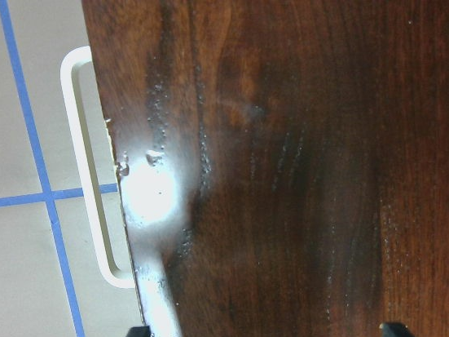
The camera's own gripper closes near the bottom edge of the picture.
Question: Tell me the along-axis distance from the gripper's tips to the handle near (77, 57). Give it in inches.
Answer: 3.8

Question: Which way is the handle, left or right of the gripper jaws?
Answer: left

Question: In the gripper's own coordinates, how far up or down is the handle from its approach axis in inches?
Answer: 5.4 up

